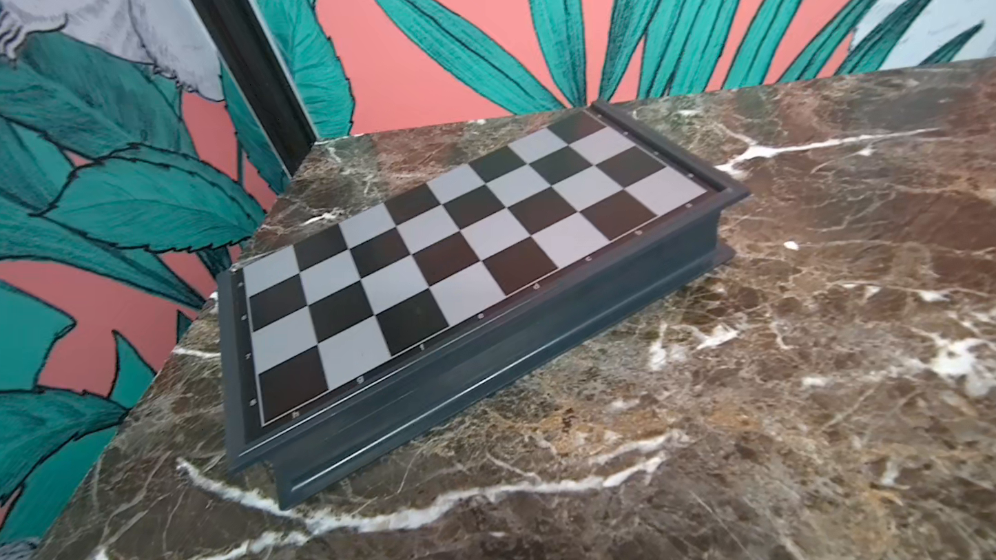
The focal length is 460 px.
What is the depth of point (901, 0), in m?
0.340
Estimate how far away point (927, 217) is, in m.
0.245
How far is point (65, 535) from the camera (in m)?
0.218
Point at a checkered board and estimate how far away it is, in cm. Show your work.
Location: (408, 270)
Edge pixels: (247, 355), (639, 146)
Span in pixels = sqrt((639 - 247)**2 + (355 - 146)**2) = 444 px
Actual span ~ 22.9 cm
Depth = focal length * actual span / span in pixels = 460 * 22.9 / 444 = 23.7 cm
